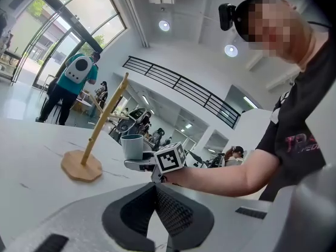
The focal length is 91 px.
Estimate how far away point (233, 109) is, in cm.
312.8
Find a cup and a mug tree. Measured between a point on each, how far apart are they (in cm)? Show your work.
Cup: pixel (132, 145), depth: about 28.9 cm
Mug tree: pixel (89, 143), depth: about 26.9 cm
Difference across the image: about 14.5 cm
Depth difference = 28.9 - 26.9 = 2.0 cm
Total distance = sqrt(difference across the image^2 + depth difference^2) = sqrt(14.5^2 + 2.0^2) = 14.6 cm
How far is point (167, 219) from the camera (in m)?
0.074
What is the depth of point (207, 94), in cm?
333.2
